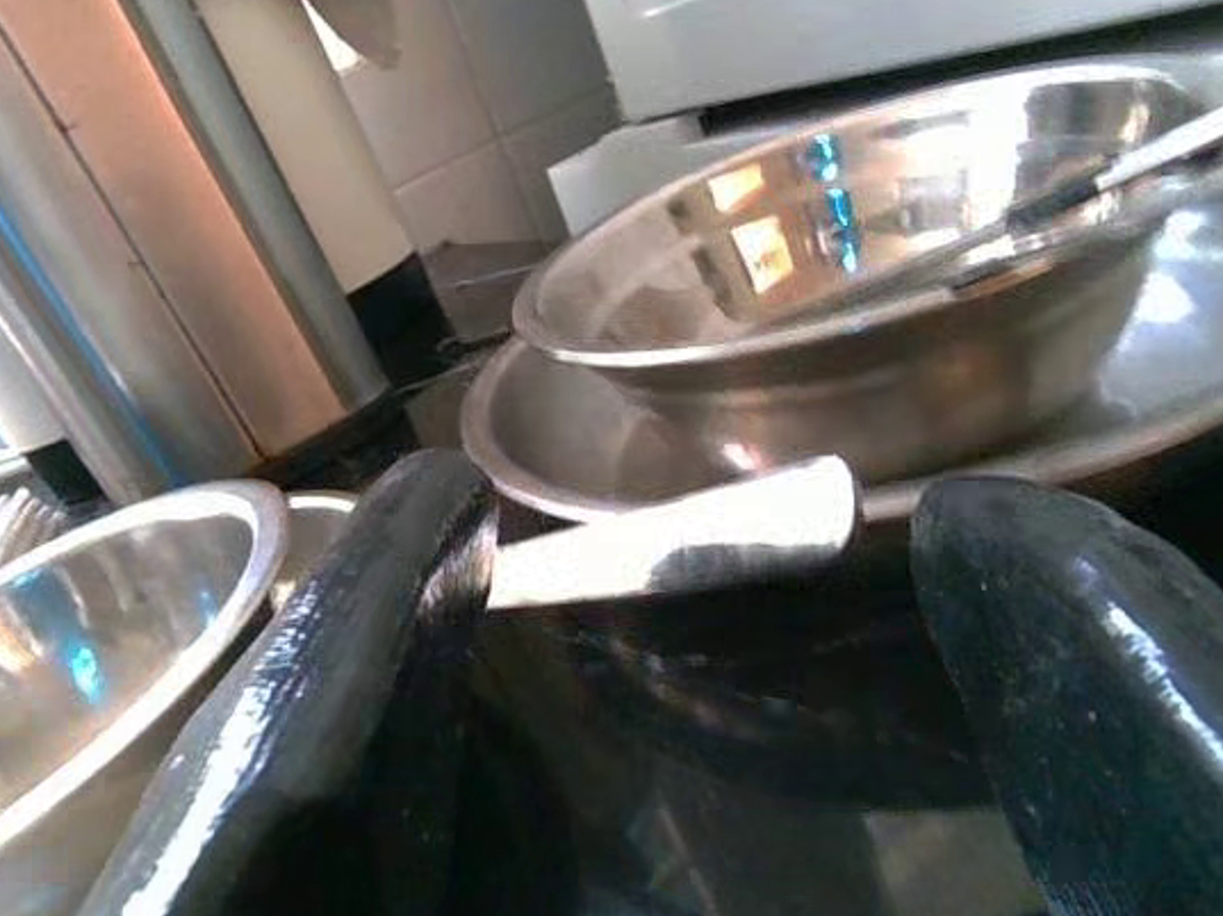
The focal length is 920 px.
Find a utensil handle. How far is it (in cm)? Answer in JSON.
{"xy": [764, 527], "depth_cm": 12.0}
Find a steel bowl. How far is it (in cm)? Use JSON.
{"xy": [14, 721], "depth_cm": 19.2}
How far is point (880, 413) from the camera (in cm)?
15.9
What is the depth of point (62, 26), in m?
0.280
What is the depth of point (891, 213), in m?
0.226
